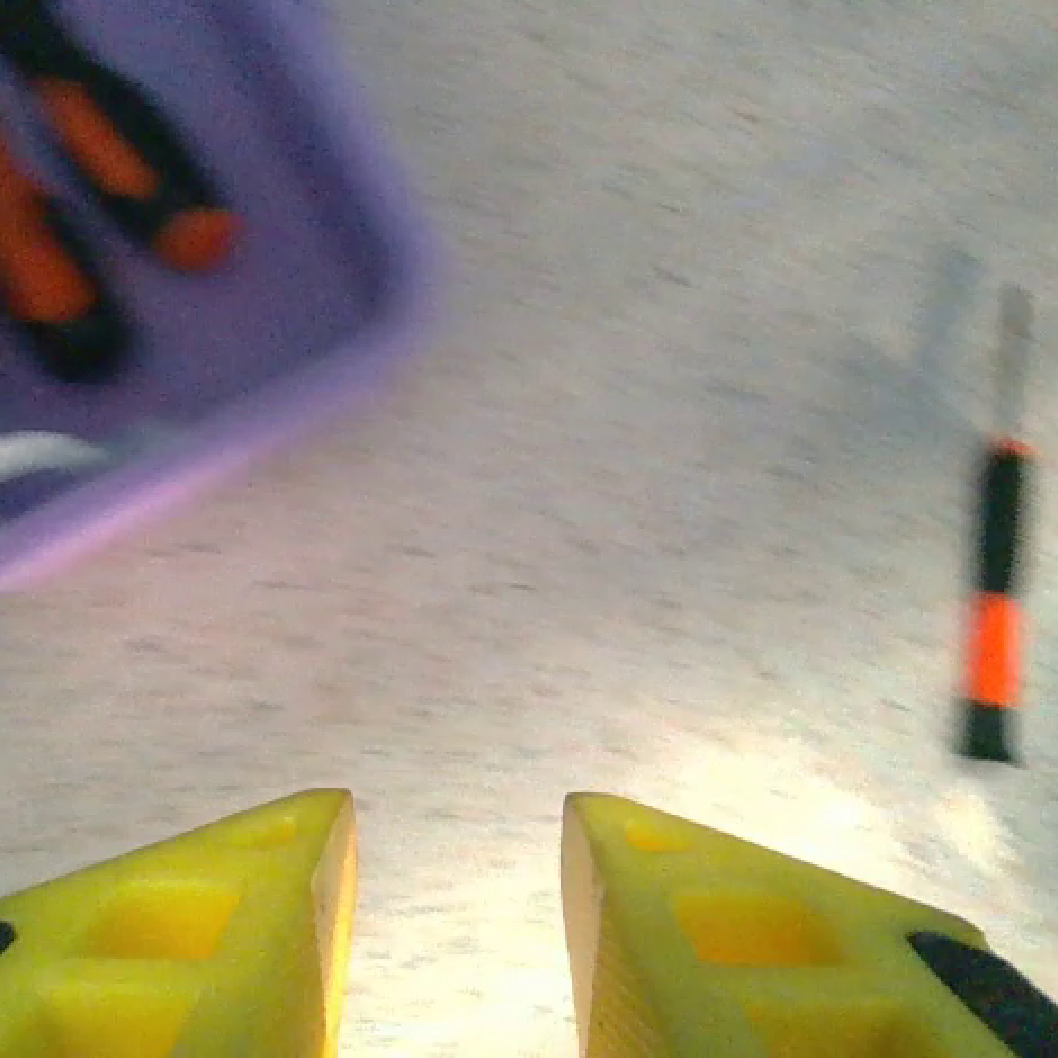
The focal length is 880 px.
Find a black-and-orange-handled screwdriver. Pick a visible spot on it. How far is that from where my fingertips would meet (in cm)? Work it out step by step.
Where the fingertips would meet: at (457, 838), depth ≈ 9.3 cm
Black-and-orange-handled screwdriver: at (993, 658), depth ≈ 25.5 cm
Forward = object depth − fingertip depth = 25.5 − 9.3 = 16.2 cm
Right of the fingertips ≈ 15.9 cm
Down from the fingertips ≈ 0.7 cm
Distance = √(forward² + right² + down²) = √(16.2² + 15.9² + 0.7²) = 22.7 cm
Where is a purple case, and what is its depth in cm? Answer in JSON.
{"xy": [273, 343], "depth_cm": 25.2}
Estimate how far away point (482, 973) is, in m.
0.245
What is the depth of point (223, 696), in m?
0.246
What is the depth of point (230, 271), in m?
0.252
